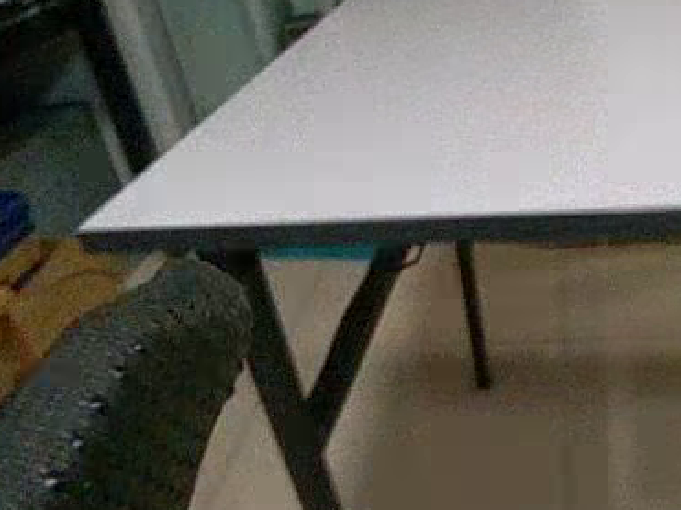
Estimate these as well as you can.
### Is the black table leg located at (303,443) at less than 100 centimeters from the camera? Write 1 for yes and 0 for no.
1

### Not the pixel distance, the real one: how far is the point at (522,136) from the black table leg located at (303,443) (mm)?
291 millimeters

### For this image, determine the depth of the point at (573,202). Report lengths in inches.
14.1 inches

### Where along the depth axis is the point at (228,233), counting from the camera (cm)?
43.7 centimeters

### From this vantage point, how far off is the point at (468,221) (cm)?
37.4 centimeters

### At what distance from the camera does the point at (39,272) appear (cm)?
138.2 centimeters

